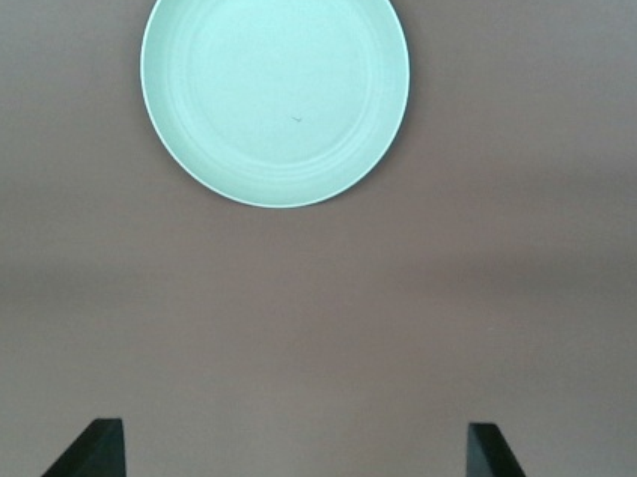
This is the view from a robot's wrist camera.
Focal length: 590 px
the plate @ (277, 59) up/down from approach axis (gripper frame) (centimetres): 16.1 up
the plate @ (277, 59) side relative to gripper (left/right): left
